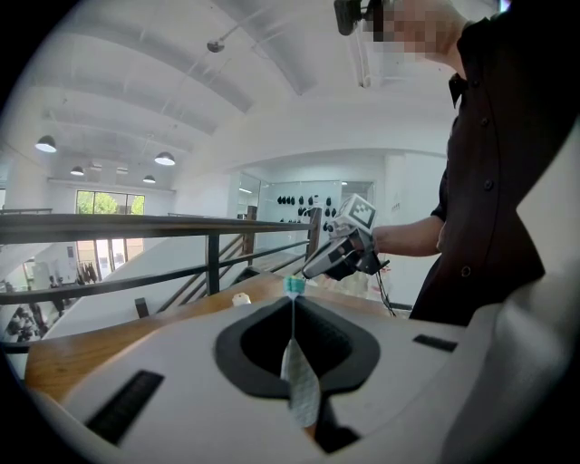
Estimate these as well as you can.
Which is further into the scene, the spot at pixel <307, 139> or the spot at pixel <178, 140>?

The spot at pixel <178, 140>.

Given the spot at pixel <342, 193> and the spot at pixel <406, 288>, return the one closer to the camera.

The spot at pixel <406, 288>.

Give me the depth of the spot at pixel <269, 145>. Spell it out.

Two hundred thirty-six centimetres.

